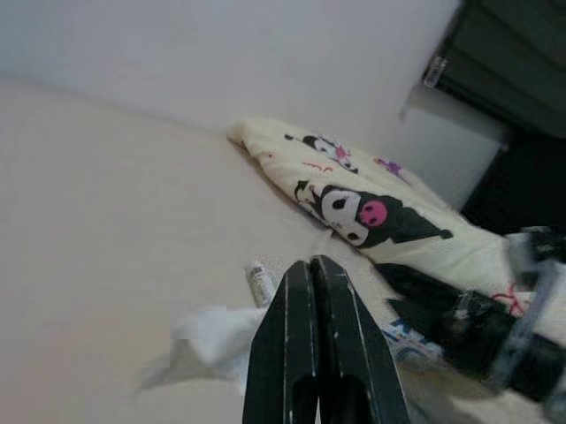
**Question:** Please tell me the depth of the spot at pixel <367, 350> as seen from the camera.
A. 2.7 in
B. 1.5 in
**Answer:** A. 2.7 in

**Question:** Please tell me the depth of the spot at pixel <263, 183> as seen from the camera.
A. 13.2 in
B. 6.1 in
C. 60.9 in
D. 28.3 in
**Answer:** D. 28.3 in

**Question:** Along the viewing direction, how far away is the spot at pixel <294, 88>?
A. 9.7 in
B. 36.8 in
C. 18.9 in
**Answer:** B. 36.8 in

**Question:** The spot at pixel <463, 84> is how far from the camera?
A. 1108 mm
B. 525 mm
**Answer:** A. 1108 mm

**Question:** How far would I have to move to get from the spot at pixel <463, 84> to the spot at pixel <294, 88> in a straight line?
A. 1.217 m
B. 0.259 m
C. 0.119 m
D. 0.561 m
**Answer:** D. 0.561 m

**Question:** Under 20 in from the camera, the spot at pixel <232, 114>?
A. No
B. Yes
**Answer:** A. No

